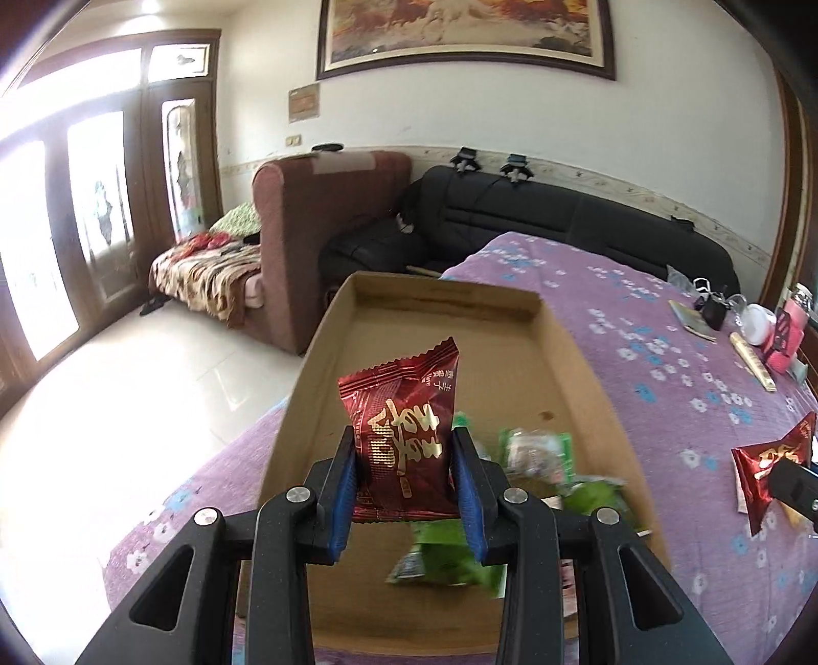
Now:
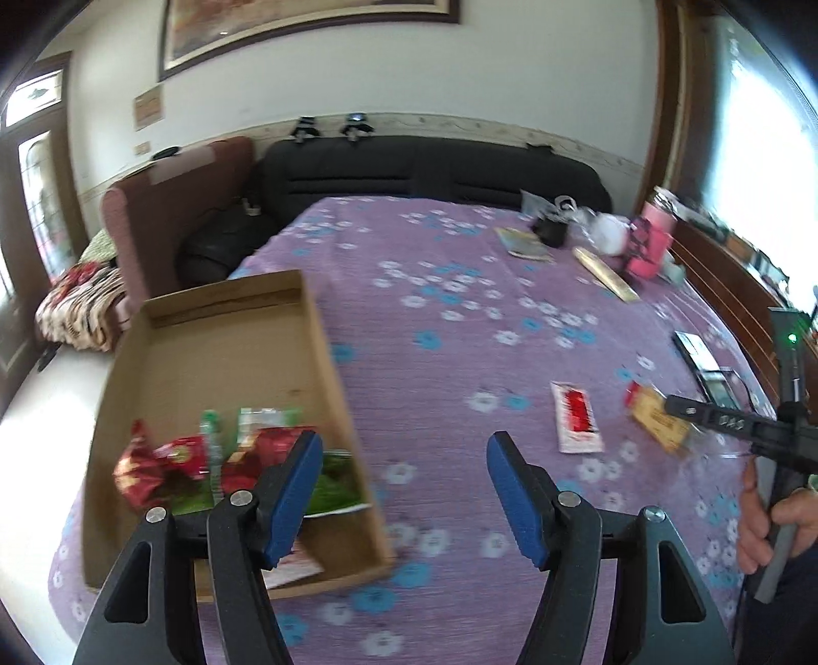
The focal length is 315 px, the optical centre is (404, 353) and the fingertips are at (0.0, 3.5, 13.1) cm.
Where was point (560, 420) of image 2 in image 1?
[738, 484]
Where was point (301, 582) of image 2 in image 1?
[571, 618]
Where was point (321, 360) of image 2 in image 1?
[573, 389]
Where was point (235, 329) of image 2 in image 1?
[464, 334]
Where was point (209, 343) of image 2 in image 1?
[434, 340]
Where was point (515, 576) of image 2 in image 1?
[709, 610]
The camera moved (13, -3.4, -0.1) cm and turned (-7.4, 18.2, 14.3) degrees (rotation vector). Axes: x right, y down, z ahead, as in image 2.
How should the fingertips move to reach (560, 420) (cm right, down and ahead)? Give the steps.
Match in image 1: (738, 484)
Lens distortion: too large to triangulate
Depth ≈ 23.8 cm
Right of the camera ≈ 13.2 cm
Down from the camera ≈ 5.7 cm
From the fingertips = (right, down, depth) - fingertips = (13.2, 5.7, 23.8) - (0.0, 3.5, 13.1) = (13.2, 2.2, 10.7) cm
Between the fingers? no
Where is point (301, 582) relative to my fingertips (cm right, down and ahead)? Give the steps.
Match in image 1: (571, 618)
Lens distortion: too large to triangulate
Depth ≈ 13.9 cm
Right of the camera ≈ -5.9 cm
Down from the camera ≈ 13.2 cm
From the fingertips = (right, down, depth) - fingertips = (-5.9, 13.2, 13.9) - (0.0, 3.5, 13.1) = (-5.9, 9.7, 0.8) cm
Between the fingers? no
